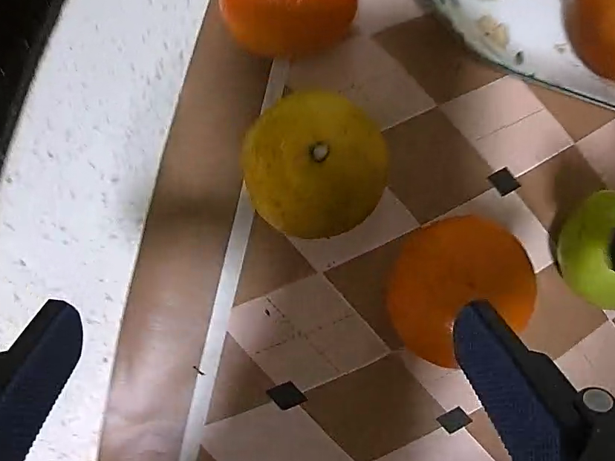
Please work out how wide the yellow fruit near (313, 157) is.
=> 5.4 centimetres.
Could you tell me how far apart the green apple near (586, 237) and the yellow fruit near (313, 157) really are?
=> 12.7 centimetres.
